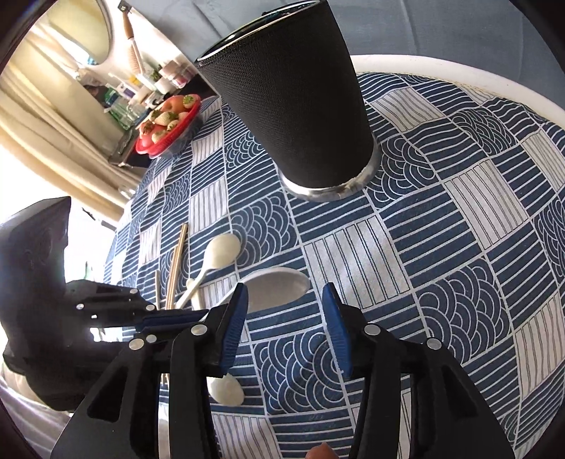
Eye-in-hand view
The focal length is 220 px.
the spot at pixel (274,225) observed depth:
22.3 cm
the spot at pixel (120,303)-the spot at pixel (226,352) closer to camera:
The spot at pixel (226,352)
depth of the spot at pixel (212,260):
22.1 cm
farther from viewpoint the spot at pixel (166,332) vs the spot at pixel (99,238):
The spot at pixel (99,238)
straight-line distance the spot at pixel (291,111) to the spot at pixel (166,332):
16.4 cm
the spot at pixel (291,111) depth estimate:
12.4 cm
